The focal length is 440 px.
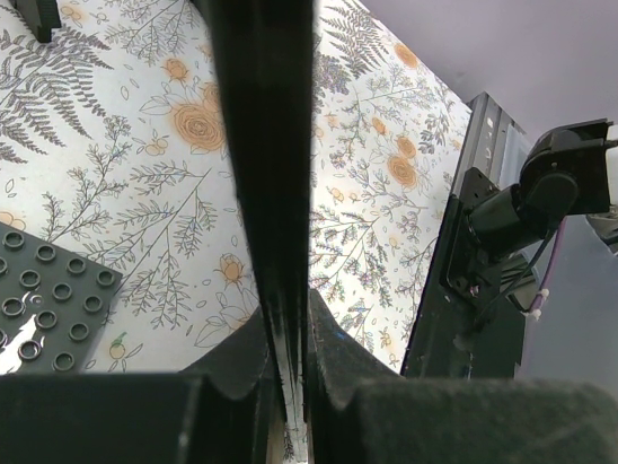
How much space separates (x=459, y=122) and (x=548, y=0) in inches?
7.18

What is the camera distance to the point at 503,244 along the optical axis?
1.473 feet

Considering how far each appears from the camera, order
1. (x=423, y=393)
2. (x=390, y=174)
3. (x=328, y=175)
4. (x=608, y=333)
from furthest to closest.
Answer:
(x=608, y=333)
(x=390, y=174)
(x=328, y=175)
(x=423, y=393)

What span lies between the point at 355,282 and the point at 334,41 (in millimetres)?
300

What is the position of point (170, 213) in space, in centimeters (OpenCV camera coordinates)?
(-9.2, -1.2, 29.1)

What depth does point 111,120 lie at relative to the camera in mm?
298

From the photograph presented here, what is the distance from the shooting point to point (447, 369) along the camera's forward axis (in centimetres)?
37.0

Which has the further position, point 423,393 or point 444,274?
point 444,274

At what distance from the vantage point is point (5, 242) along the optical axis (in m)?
0.217

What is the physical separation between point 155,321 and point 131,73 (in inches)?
7.41

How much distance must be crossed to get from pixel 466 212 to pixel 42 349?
414mm

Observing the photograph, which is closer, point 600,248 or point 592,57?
point 592,57

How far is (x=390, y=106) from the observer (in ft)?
1.680

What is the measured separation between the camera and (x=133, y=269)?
260 millimetres

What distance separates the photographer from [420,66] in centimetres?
60.7

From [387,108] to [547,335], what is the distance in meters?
0.306

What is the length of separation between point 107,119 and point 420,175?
1.033 ft

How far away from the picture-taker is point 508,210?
1.421 ft

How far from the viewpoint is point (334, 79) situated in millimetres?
473

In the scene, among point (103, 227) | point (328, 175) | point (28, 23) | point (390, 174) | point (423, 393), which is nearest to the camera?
point (423, 393)

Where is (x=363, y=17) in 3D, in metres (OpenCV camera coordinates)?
(0.071, -0.277, 0.578)

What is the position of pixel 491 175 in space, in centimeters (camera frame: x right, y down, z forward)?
(23.4, -7.2, 57.4)

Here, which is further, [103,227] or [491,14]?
[491,14]
